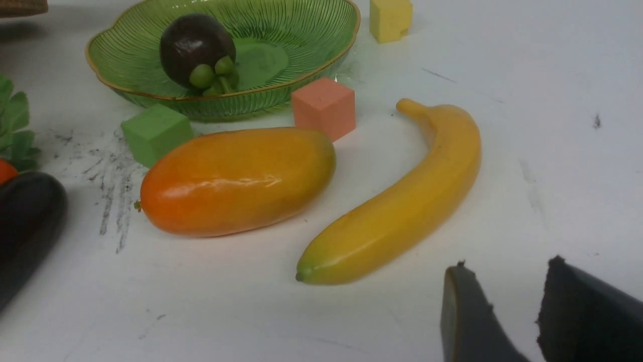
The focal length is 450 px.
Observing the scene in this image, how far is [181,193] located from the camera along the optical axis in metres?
0.255

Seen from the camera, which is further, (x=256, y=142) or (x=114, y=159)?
(x=114, y=159)

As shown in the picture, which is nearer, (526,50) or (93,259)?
(93,259)

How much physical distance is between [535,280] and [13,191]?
12.26 inches

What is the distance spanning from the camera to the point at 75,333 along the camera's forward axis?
0.246 m

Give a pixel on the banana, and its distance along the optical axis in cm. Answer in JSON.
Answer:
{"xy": [402, 206], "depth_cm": 25.9}

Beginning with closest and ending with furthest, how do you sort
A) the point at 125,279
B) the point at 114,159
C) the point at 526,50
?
1. the point at 125,279
2. the point at 114,159
3. the point at 526,50

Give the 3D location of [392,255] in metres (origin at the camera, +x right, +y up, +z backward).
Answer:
(0.035, -0.037, -0.256)

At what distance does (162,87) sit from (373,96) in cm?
19.6

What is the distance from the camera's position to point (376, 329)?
0.237 m

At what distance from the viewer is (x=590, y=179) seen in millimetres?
309

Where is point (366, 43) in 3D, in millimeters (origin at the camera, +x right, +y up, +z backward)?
(37, 152, -476)

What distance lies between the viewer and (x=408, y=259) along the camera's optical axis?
0.268 m

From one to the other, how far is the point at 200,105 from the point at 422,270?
0.691ft

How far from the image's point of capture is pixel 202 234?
0.900 feet

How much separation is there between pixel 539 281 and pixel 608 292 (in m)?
0.173

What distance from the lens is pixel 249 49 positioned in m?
0.480

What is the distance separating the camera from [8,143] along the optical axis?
0.320 metres
